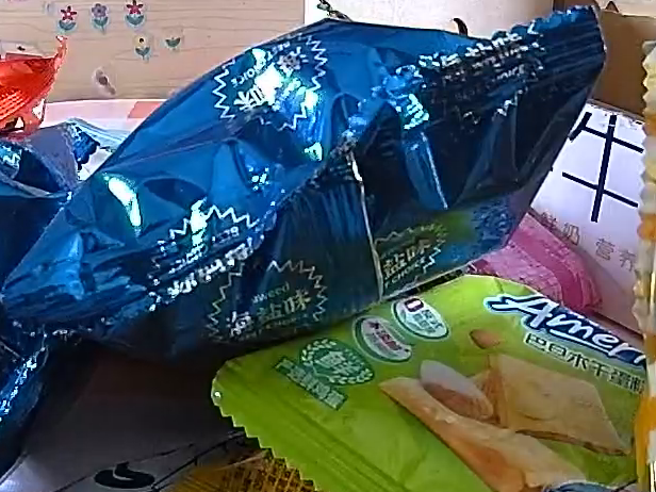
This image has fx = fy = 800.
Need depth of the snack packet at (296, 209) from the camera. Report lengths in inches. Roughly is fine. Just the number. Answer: 4
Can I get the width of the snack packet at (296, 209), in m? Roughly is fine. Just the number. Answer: 0.04
